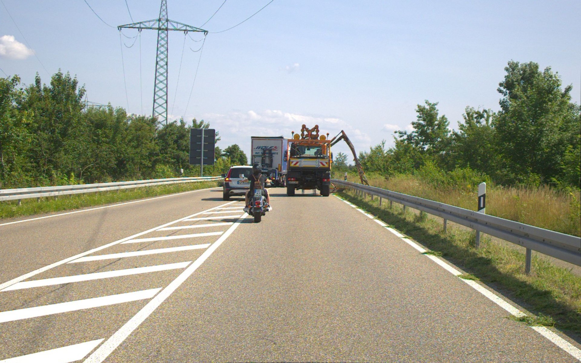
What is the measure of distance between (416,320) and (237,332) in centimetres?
194

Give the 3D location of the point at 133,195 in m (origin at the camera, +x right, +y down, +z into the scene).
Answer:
(-6.43, 0.72, 43.06)

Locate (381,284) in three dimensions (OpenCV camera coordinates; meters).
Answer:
(1.19, 1.36, 13.32)

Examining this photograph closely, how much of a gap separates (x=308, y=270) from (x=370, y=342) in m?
6.25

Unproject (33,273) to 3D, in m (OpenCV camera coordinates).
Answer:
(-3.53, 1.31, 14.38)

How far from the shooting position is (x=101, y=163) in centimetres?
7225

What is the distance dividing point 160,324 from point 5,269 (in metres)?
5.61

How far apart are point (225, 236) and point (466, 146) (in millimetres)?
43549

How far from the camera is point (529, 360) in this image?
827cm

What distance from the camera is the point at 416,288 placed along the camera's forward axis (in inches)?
512

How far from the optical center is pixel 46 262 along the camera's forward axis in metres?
15.8

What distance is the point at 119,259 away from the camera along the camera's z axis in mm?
16666

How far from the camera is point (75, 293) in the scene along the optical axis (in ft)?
39.8

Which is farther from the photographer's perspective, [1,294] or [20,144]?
[20,144]

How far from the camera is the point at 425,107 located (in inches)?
3128

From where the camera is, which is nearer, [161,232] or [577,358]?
[577,358]

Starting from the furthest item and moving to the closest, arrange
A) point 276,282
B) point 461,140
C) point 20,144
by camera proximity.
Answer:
1. point 461,140
2. point 20,144
3. point 276,282

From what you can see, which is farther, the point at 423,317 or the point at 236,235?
the point at 236,235

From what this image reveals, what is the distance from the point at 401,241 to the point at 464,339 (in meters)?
11.8

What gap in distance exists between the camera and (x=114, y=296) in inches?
464

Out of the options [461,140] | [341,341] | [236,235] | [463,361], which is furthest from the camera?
[461,140]

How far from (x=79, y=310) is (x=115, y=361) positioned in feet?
9.07

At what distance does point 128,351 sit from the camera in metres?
8.43
